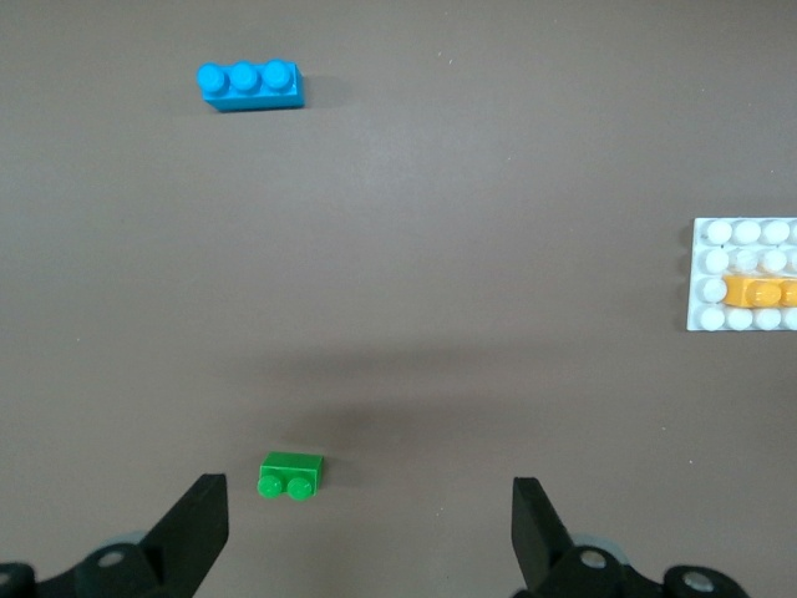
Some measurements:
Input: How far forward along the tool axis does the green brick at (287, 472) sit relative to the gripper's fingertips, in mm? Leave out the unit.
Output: 350
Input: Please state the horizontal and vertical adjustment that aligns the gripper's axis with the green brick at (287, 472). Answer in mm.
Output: 116 left and 153 down
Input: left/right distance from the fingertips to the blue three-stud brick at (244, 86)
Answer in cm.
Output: 14.2 left
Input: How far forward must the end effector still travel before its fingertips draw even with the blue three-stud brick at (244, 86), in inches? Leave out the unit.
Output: 12.6
